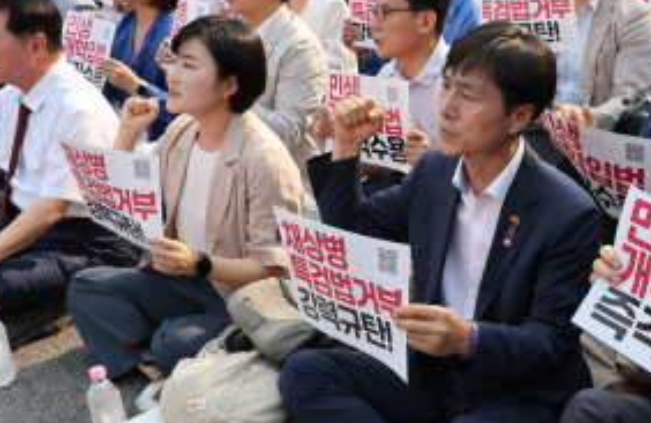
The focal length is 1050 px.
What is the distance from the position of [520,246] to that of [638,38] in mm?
2560

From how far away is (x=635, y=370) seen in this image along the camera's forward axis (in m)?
3.54

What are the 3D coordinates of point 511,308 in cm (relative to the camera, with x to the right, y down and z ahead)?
(58, 30, 325)

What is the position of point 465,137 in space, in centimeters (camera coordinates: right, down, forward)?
(44, -23, 327)

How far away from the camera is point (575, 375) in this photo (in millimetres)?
3356

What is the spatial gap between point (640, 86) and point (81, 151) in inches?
111

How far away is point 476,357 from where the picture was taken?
306cm

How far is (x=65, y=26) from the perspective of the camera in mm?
6614

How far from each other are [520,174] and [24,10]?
2691mm

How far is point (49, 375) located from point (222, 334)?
109 cm

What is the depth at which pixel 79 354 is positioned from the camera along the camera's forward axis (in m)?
4.96

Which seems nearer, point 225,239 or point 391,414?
point 391,414

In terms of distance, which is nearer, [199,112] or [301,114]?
[199,112]

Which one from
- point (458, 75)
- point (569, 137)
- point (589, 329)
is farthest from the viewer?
point (569, 137)

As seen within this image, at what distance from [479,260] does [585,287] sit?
372mm

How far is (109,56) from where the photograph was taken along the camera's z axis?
6.52 m

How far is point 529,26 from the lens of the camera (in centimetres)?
537

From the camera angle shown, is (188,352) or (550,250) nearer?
(550,250)

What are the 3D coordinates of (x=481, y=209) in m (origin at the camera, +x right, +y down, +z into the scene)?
(0.51, -0.01, 3.40)

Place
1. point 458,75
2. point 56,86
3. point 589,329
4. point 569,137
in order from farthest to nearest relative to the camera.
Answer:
point 56,86
point 569,137
point 458,75
point 589,329

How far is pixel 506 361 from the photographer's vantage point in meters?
3.07

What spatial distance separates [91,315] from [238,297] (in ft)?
2.93

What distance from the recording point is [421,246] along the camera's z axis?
3.50 meters
